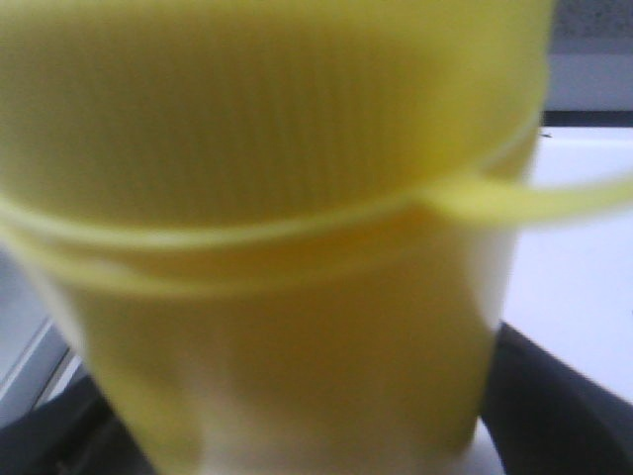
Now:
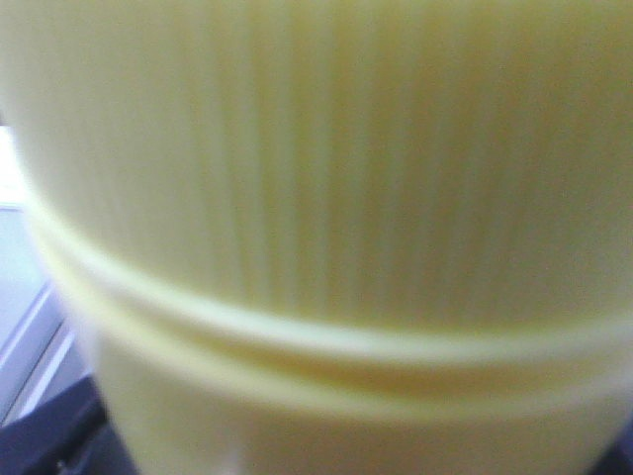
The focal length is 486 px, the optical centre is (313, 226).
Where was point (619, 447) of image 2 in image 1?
on the gripper
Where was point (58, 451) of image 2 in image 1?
on the gripper
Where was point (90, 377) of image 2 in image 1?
on the gripper
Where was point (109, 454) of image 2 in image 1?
on the gripper
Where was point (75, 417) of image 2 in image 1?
on the gripper
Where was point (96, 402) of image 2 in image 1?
on the gripper
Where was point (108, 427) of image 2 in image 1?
on the gripper
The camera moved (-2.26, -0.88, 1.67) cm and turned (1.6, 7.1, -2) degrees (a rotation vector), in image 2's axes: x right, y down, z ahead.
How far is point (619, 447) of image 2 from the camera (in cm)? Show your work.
Same point in image 1: it moves with the camera, so can't triangulate
Depth by eye ≈ 6.5 cm
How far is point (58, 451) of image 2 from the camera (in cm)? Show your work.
Same point in image 1: it moves with the camera, so can't triangulate
Depth by eye ≈ 6.8 cm
